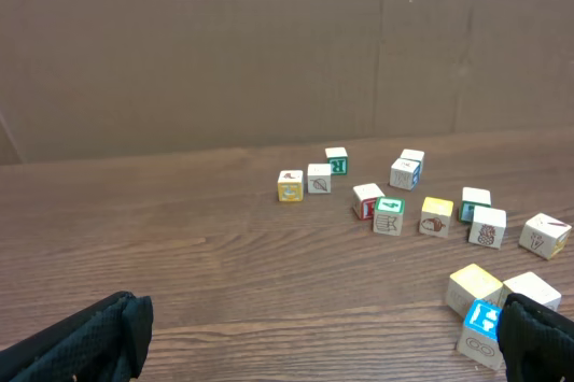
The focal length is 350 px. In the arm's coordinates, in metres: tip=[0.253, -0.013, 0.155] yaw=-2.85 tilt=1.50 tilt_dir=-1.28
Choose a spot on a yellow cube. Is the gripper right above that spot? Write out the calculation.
Yellow cube: pixel (437, 208)
Spot straight below the gripper: below the image
Gap right in the image ~ 0.133 m
Gap up in the image ~ 0.250 m
Image right, in the arm's axes = (cos(yaw), sin(yaw)) = (cos(-2.85), sin(-2.85)) = (-0.958, -0.287)
Image up, in the arm's axes = (-sin(yaw), cos(yaw)) = (0.287, -0.958)
Move = gap right * image right + gap up * image up = 0.133 * (-0.958, -0.287) + 0.250 * (0.287, -0.958) = (-0.056, -0.278) m
Goal = tip + move = (0.253, -0.013) + (-0.056, -0.278) = (0.197, -0.291) m
Distance to move = sqrt((-0.056)**2 + (-0.278)**2) = 0.284 m
Lined up (within 0.02 m)? 0.284 >= 0.02, so no
